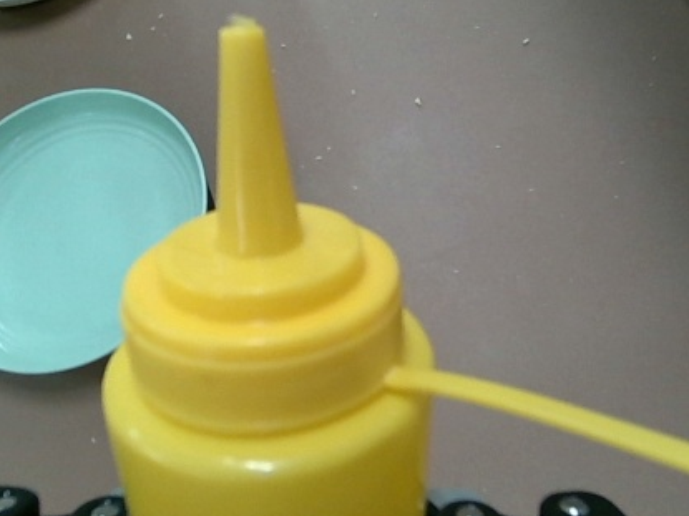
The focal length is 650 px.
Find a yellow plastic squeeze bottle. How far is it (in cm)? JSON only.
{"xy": [271, 458], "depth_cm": 8.3}
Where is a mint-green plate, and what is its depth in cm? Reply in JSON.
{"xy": [42, 218], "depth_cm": 44.4}
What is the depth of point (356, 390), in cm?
8.8
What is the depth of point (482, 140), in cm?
42.4
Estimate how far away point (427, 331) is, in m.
0.383
